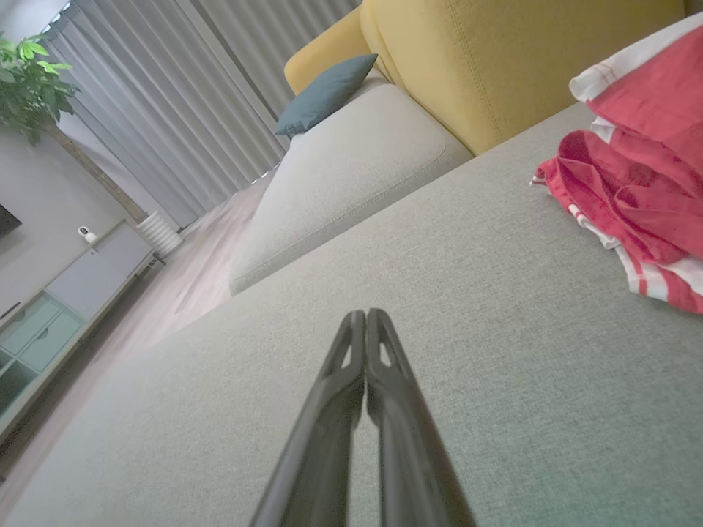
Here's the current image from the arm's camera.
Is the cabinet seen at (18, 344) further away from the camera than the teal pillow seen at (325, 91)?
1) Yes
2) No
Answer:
1)
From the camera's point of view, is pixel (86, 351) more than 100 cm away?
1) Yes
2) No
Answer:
1)
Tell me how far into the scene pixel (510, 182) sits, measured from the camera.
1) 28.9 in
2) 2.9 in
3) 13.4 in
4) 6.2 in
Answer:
3)
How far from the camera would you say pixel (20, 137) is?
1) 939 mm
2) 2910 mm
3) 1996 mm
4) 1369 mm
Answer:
2)
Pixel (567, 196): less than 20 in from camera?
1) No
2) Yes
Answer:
2)
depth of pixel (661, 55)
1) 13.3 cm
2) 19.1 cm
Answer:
2)
